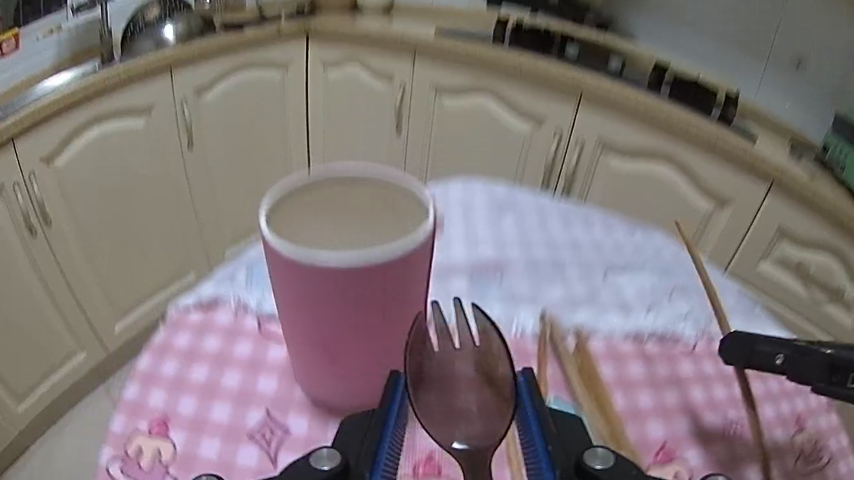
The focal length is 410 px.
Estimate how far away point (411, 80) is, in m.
0.877
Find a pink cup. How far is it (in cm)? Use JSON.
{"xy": [347, 233], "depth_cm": 20.9}
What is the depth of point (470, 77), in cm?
79.8
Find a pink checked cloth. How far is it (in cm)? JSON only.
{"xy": [211, 396], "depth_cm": 20.1}
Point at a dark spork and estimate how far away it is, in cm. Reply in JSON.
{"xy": [460, 390], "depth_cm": 11.5}
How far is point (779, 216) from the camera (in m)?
0.576
